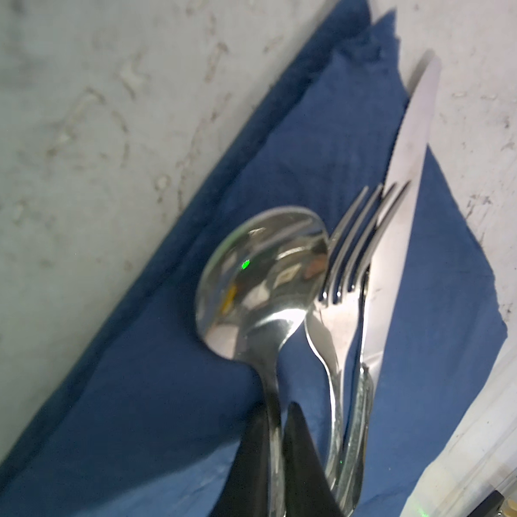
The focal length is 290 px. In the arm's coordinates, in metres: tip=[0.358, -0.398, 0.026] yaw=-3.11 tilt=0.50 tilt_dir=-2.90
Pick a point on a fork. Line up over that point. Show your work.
Fork: pixel (347, 277)
Where the gripper would land: (268, 407)
Offset right in the picture ≈ 0.025 m
Offset up in the picture ≈ 0.042 m
Picture right, in the arm's axes = (cos(yaw), sin(yaw)) = (cos(-3.11), sin(-3.11)) = (-1.000, -0.032)
Picture up, in the arm's axes = (-sin(yaw), cos(yaw)) = (0.032, -1.000)
Move = offset right × picture right + offset up × picture up = 0.025 × (-1.000, -0.032) + 0.042 × (0.032, -1.000) = (-0.024, -0.043) m
Target = tip + move = (0.358, -0.398) + (-0.024, -0.043) = (0.334, -0.441) m
Distance to move = √((-0.024)² + (-0.043)²) = 0.049 m
Lined up before the move (within 0.02 m)? 0.049 ≥ 0.02, so no
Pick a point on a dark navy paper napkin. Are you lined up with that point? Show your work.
Dark navy paper napkin: pixel (142, 426)
Where the gripper would land: (268, 407)
Offset right in the picture ≈ -0.037 m
Offset up in the picture ≈ 0.017 m (measured parallel to the ground, though from here the point appears below the landing spot)
Picture right, in the arm's axes = (cos(yaw), sin(yaw)) = (cos(-3.11), sin(-3.11)) = (-1.000, -0.032)
Picture up, in the arm's axes = (-sin(yaw), cos(yaw)) = (0.032, -1.000)
Move = offset right × picture right + offset up × picture up = -0.037 × (-1.000, -0.032) + 0.017 × (0.032, -1.000) = (0.038, -0.016) m
Target = tip + move = (0.358, -0.398) + (0.038, -0.016) = (0.396, -0.414) m
Distance to move = √(0.038² + (-0.016)²) = 0.041 m
Lined up (within 0.02 m)? 0.041 ≥ 0.02, so no
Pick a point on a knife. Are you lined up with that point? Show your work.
Knife: pixel (406, 169)
Where the gripper would land: (268, 407)
Offset right in the picture ≈ 0.043 m
Offset up in the picture ≈ 0.072 m
Picture right, in the arm's axes = (cos(yaw), sin(yaw)) = (cos(-3.11), sin(-3.11)) = (-1.000, -0.032)
Picture up, in the arm's axes = (-sin(yaw), cos(yaw)) = (0.032, -1.000)
Move = offset right × picture right + offset up × picture up = 0.043 × (-1.000, -0.032) + 0.072 × (0.032, -1.000) = (-0.041, -0.073) m
Target = tip + move = (0.358, -0.398) + (-0.041, -0.073) = (0.317, -0.471) m
Distance to move = √((-0.041)² + (-0.073)²) = 0.084 m
Lined up (within 0.02 m)? 0.084 ≥ 0.02, so no
